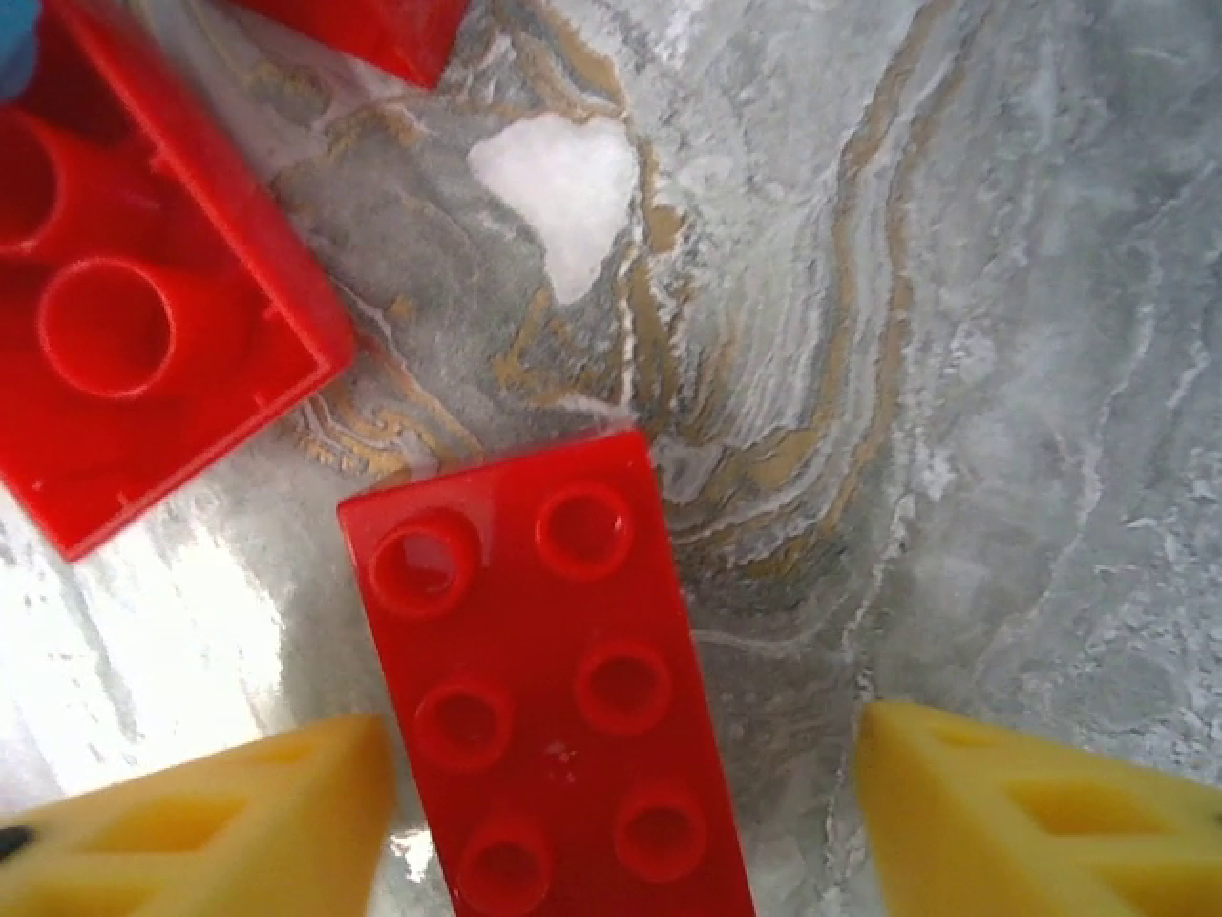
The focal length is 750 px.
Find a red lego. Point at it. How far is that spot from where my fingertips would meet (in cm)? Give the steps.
Where the fingertips would meet: pixel (622, 741), depth ≈ 9.3 cm
Red lego: pixel (520, 583), depth ≈ 7.4 cm
Forward = object depth - fingertip depth = 7.4 - 9.3 = -1.9 cm
Right of the fingertips ≈ -1.0 cm
Down from the fingertips ≈ -2.3 cm
Total distance = √(forward² + right² + down²) = √((-1.9)² + (-1.0)² + (-2.3)²) = 3.1 cm
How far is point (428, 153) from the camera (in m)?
0.09
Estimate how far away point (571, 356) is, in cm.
9.1
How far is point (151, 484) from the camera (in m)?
0.07
